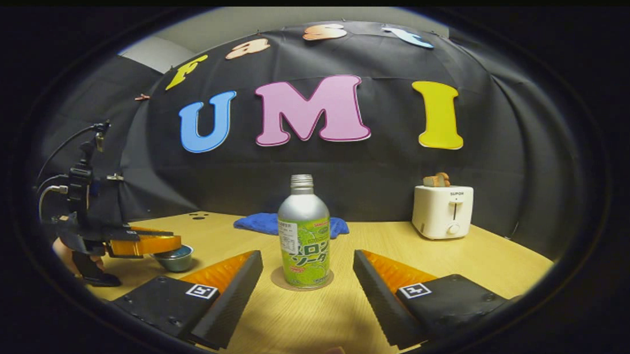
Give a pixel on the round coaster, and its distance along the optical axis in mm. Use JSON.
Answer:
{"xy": [278, 279], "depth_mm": 224}

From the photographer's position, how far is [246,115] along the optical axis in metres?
0.576

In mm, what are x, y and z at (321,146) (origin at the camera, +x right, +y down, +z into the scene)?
(20, -112, 554)

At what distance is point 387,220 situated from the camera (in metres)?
0.551

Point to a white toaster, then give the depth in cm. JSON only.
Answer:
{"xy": [443, 211], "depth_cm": 33.3}

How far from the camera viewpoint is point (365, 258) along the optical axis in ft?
0.394

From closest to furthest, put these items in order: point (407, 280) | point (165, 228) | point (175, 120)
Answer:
point (407, 280)
point (165, 228)
point (175, 120)

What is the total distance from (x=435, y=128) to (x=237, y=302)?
2.210ft

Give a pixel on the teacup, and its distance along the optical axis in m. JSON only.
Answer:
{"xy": [173, 259], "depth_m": 0.167}

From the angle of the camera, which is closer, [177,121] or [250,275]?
[250,275]

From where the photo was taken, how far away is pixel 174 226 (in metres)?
0.440

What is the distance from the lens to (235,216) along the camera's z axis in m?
0.652

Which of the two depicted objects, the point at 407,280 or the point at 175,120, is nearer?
the point at 407,280

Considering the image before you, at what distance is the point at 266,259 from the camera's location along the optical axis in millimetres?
294

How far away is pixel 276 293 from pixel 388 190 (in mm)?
480

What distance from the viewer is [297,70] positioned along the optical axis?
524mm

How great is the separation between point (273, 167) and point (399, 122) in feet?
1.525

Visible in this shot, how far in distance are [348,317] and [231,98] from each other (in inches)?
31.57

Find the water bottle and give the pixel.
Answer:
[303, 234]

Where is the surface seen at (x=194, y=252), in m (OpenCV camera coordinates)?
(-0.272, 0.182, 0.279)

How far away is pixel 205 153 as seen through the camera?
0.634m
